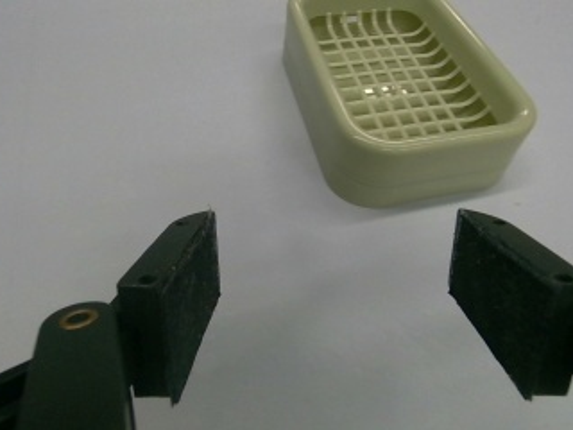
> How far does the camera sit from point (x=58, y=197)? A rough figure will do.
approximately 16 cm
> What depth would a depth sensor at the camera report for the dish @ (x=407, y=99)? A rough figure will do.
approximately 18 cm
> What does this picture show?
It shows a pale green plastic dish with a grid-like insert on a light surface, with two dark gripper jaws in the foreground.
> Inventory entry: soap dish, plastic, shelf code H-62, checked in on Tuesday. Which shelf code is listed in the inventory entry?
H-62
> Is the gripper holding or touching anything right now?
No, nothing.
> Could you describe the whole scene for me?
A pale green, rounded rectangular container with a slatted grid inside sits on a plain whitish surface near the top of the view. Two black gripper fingers reach in from the lower left and right, spread apart with bare surface between them.
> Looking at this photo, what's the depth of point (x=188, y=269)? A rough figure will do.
approximately 8 cm
